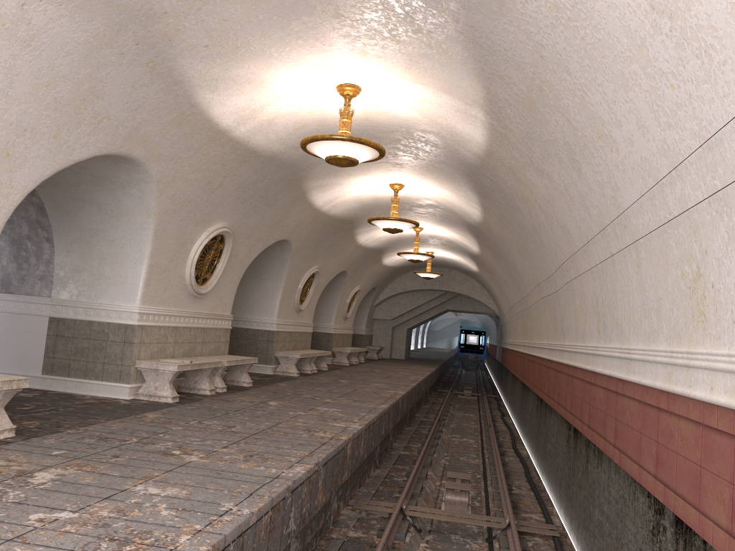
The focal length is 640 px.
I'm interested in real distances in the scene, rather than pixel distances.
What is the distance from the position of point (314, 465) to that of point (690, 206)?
3.59 metres

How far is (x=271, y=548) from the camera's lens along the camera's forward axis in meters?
4.35

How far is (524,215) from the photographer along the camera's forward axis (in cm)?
893

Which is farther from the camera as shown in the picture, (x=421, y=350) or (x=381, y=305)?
(x=421, y=350)

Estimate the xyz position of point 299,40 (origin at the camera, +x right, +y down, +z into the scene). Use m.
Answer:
(-0.68, -2.35, 6.37)

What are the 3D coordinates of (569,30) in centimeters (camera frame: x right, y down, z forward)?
(124, -151, 391)

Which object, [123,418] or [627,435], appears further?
[123,418]

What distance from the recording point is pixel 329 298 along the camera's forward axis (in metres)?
20.2

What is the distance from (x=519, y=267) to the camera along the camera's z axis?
12493mm

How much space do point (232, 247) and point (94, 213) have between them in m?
2.84

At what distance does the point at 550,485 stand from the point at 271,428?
4.76m

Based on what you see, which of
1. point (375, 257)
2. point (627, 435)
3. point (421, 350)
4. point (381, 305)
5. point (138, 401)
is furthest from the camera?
point (421, 350)

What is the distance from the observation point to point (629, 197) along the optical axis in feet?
14.4

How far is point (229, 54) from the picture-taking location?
21.1 feet

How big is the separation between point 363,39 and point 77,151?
9.91 feet

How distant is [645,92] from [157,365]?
687 centimetres

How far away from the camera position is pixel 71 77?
5.57m

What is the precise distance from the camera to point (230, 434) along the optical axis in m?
6.47

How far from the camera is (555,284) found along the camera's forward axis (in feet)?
29.0

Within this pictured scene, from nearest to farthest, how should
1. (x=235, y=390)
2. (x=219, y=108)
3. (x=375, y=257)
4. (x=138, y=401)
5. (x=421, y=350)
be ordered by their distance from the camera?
(x=219, y=108) → (x=138, y=401) → (x=235, y=390) → (x=375, y=257) → (x=421, y=350)

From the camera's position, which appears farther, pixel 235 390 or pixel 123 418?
pixel 235 390

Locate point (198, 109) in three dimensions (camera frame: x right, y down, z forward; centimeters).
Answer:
(-191, -187, 717)

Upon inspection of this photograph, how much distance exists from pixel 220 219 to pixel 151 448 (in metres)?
4.99
